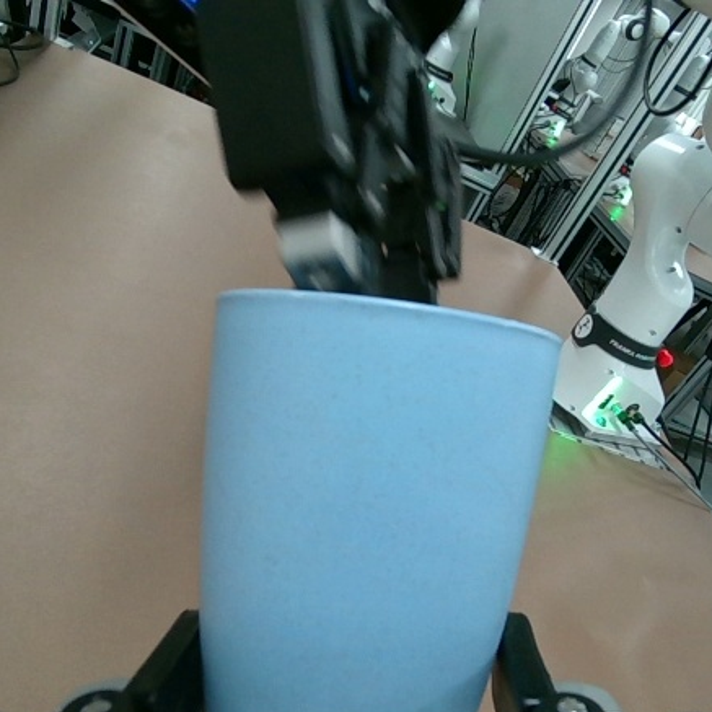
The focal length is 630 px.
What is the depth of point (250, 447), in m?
0.12
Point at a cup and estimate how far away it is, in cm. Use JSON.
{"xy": [378, 424], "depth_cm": 10.8}
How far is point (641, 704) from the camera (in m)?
0.56
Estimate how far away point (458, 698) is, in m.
0.13
